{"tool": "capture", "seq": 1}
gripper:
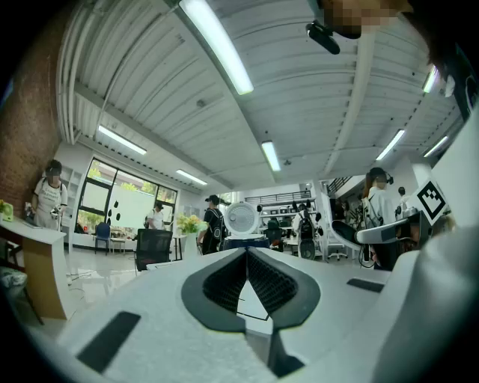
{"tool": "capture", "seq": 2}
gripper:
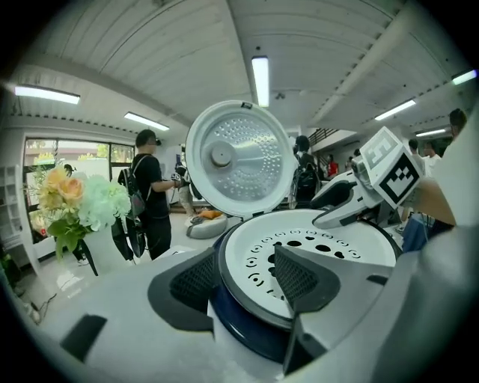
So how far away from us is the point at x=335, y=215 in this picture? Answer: Depth: 0.16 metres.
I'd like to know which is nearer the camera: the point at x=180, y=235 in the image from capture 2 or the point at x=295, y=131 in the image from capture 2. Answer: The point at x=180, y=235 in the image from capture 2 is closest.
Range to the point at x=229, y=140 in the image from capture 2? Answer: Around 0.22 metres.
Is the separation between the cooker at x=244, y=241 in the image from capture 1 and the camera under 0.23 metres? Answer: No
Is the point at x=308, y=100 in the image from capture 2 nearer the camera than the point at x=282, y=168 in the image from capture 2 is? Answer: No
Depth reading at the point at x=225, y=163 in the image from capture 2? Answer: Maybe 0.21 metres.
